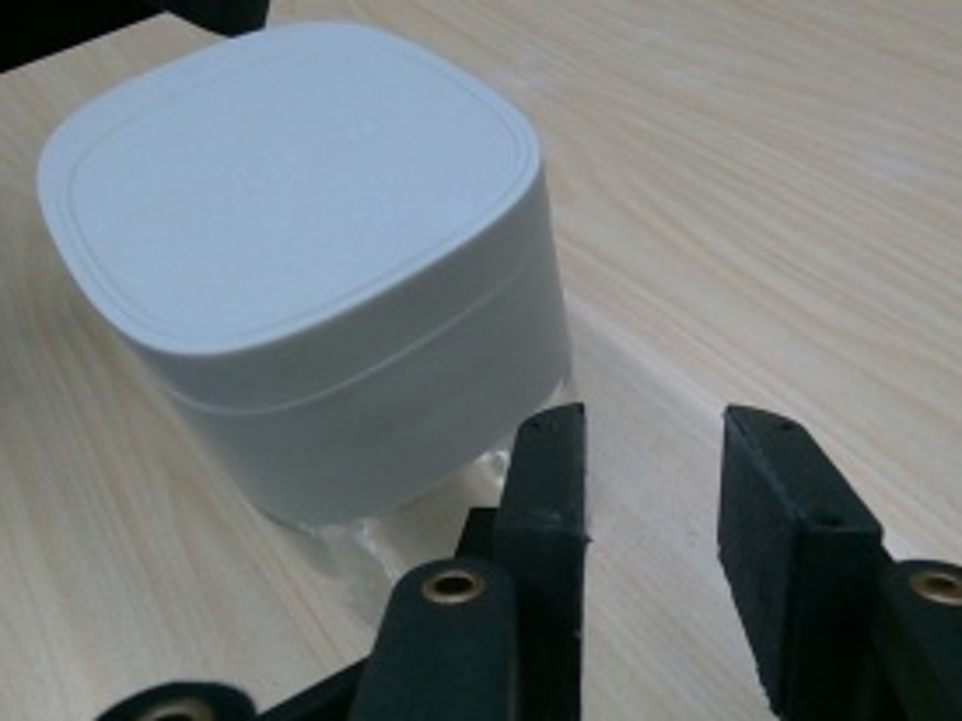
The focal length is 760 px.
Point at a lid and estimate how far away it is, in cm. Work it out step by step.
Position in the image: (288, 166)
Opposite edges: (70, 270), (497, 94)
Size in the image = √((497 - 70)² + (270 - 94)²) = 462 px
Real size ≈ 7.3 cm
Depth = focal length · real size / size in the image = 760 · 7.3 / 462 = 12.0 cm
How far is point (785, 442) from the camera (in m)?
0.093
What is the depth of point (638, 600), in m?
0.197
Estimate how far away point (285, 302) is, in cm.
10.6
